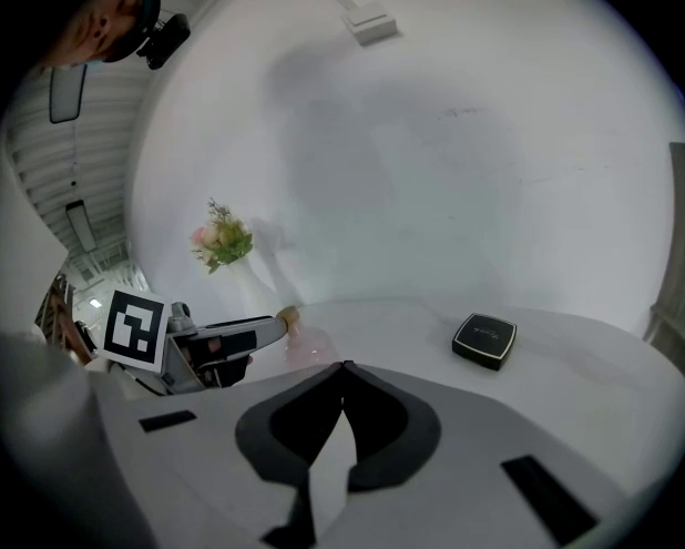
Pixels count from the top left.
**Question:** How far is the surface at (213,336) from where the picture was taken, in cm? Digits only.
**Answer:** 12.4

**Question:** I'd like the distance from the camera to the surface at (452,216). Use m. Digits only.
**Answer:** 0.235

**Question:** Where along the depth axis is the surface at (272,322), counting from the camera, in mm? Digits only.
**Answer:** 179

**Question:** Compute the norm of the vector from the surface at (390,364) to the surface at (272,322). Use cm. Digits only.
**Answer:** 15.5

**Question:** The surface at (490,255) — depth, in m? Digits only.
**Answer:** 0.231

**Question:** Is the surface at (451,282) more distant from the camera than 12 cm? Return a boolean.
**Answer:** True

